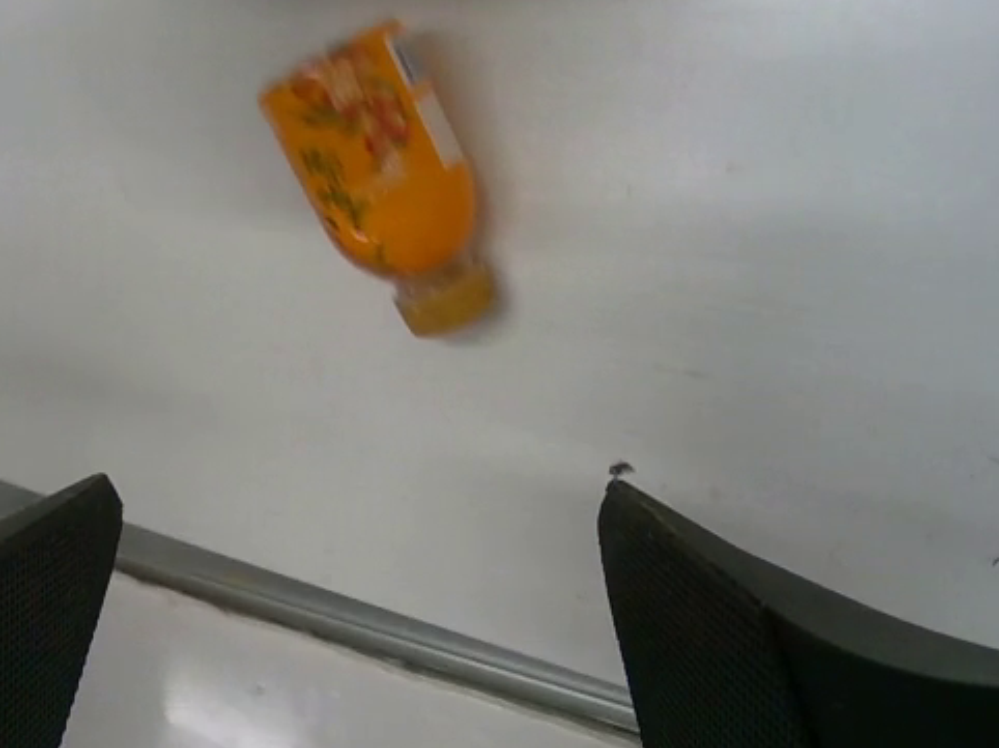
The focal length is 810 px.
Looking at the orange bottle, how wide is it, in mm? No need to be exact.
~58mm
How long is the orange bottle, in mm? No need to be exact.
~119mm
Guess how far the orange bottle is from the lens. I need it in mm. No need to be exact.
~296mm
